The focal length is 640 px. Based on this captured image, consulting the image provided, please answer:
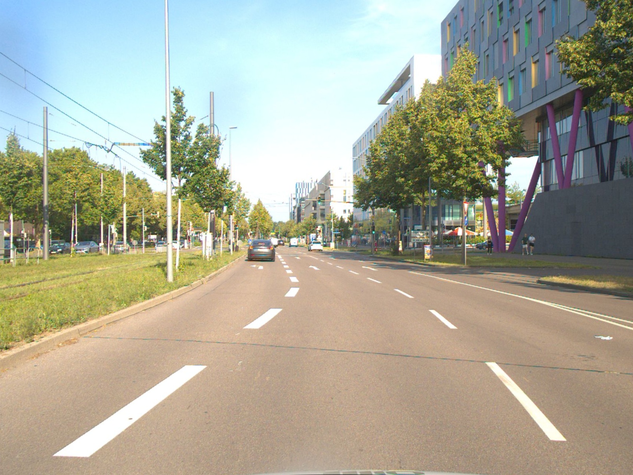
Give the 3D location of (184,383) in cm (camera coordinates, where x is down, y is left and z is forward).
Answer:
(138, 130, 639)

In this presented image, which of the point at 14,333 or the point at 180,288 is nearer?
the point at 14,333

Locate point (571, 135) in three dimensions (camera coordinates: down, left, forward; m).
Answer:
(-7.33, -19.17, 47.38)

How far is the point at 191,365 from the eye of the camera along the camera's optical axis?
7.31 meters

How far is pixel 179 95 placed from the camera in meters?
23.7

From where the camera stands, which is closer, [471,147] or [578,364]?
[578,364]

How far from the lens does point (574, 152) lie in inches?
1998

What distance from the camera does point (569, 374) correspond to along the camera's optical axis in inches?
273

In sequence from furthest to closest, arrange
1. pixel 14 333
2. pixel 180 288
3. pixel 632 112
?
pixel 632 112
pixel 180 288
pixel 14 333

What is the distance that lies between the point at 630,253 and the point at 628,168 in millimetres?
6485

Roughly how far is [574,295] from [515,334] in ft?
28.6

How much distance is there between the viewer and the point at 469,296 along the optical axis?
16.4 meters

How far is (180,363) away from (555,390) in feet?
13.5

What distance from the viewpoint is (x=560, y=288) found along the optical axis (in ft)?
64.9

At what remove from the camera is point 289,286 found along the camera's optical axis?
18.9m

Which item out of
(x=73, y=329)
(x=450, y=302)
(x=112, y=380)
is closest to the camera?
(x=112, y=380)

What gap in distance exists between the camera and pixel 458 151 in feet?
118

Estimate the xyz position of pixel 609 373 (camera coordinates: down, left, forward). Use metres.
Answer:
(1.42, -3.21, 6.90)

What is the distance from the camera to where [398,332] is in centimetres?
976

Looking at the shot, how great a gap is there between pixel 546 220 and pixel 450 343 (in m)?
46.0

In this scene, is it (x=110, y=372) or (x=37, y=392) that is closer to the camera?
(x=37, y=392)

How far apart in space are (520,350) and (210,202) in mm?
29279

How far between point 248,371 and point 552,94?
1914 inches
